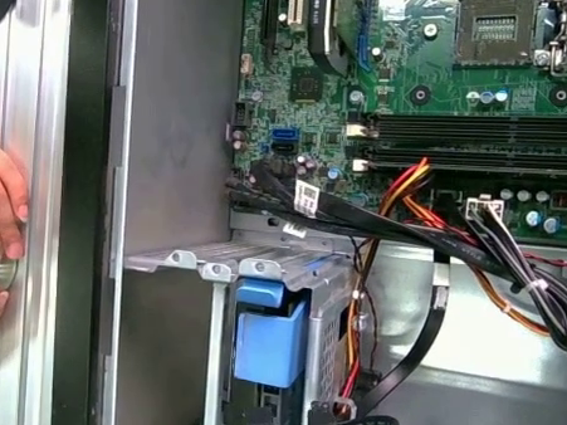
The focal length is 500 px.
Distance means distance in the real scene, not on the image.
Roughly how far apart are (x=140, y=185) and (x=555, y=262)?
232mm

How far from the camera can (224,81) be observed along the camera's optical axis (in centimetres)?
32.5

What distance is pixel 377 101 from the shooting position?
0.313 meters

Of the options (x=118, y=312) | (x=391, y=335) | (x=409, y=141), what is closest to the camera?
(x=118, y=312)

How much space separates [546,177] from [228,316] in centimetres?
19.4

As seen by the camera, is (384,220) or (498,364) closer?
(384,220)

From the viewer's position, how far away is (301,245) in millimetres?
339

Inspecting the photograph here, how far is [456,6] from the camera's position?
11.74 inches

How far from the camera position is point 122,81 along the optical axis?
195 millimetres

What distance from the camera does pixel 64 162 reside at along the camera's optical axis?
0.196 m

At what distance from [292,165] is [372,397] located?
0.146 meters

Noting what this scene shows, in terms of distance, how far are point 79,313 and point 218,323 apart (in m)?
0.056

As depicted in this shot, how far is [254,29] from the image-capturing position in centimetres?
33.7

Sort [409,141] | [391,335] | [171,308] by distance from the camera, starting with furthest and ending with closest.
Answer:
[391,335]
[409,141]
[171,308]

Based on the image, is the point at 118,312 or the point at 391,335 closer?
the point at 118,312

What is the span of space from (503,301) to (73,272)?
232 millimetres

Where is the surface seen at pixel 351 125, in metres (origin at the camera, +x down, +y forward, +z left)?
(-0.052, 0.300, -0.040)

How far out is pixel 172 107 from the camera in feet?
0.877

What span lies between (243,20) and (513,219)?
8.45 inches

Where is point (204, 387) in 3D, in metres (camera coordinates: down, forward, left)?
(0.119, 0.333, 0.054)

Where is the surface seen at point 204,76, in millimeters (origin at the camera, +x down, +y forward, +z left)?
(-82, 299, 48)

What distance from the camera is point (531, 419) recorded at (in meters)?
0.305
